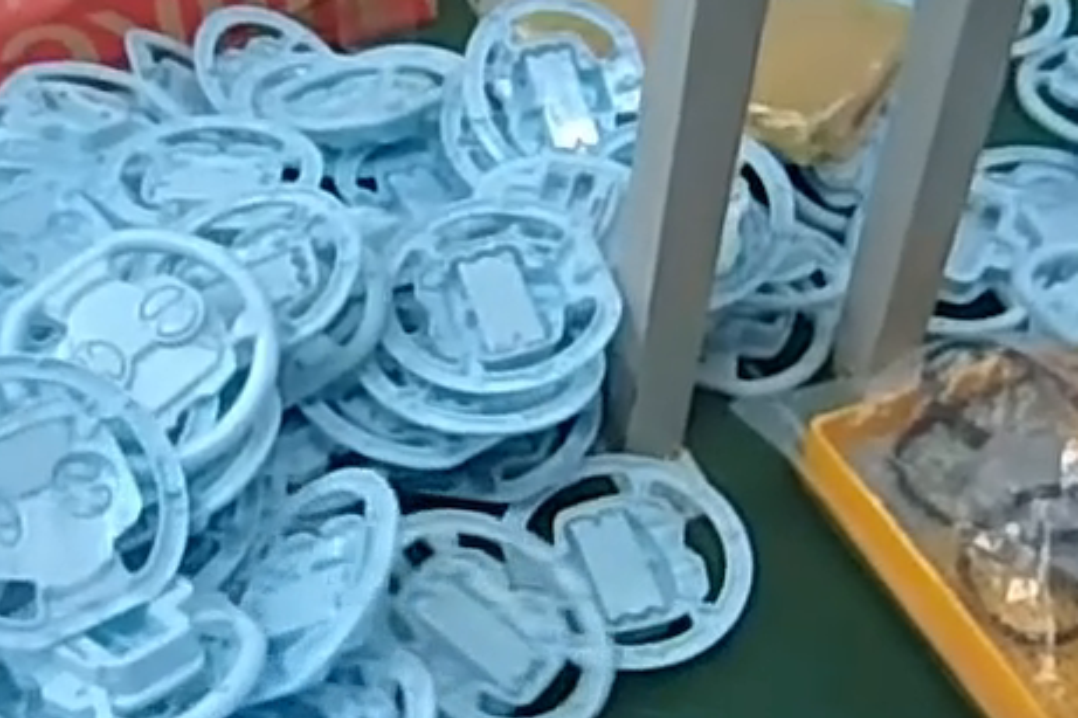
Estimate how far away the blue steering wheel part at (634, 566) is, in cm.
65.3
